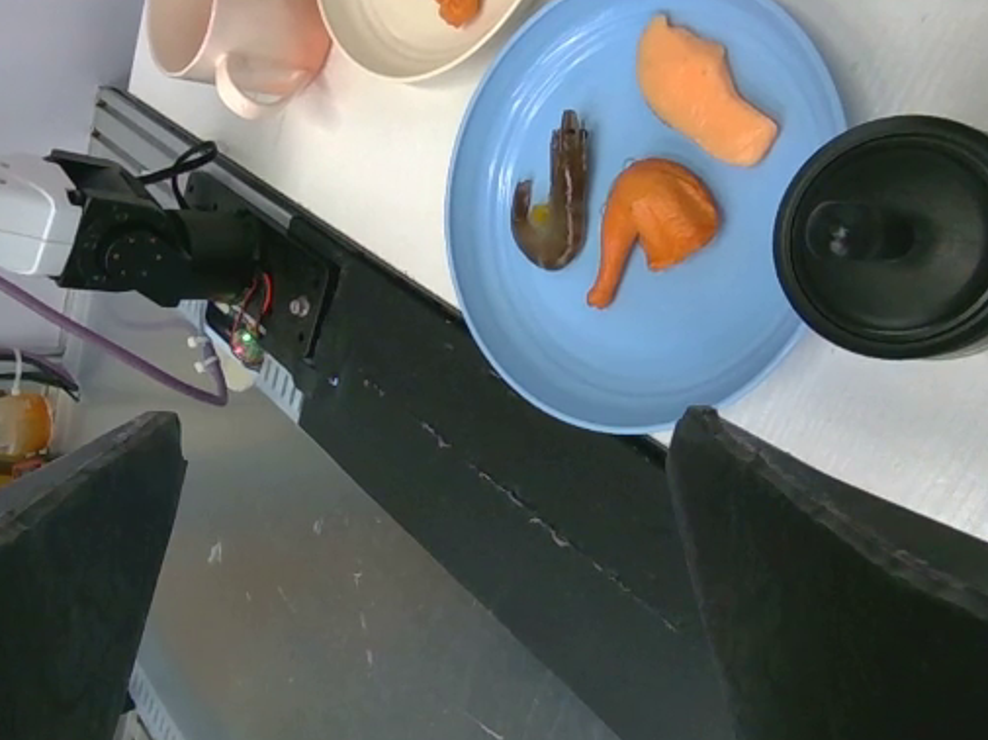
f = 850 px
Panning which way, left or right, would be sensible if you want the pink cup centred in the shot?
left

Tearing strips off a print of this image starting at its bottom, which of the pink cup or the shrimp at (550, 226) is torn away first?
the shrimp

Would a student be correct in claiming the camera is closer to the shrimp than to the black-lidded jar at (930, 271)?
no

If a conveyor moved the shrimp sideways until it reached the gripper, would it carry the shrimp right or left in the camera image?
left

With only leftward moves allowed in the camera's view, which of the black-lidded jar or the pink cup should be moved to close the gap between them?
the black-lidded jar

From the camera's view, a person staring at the shrimp hears 'look at the black-lidded jar'. Which way do they turn, right or left?
right

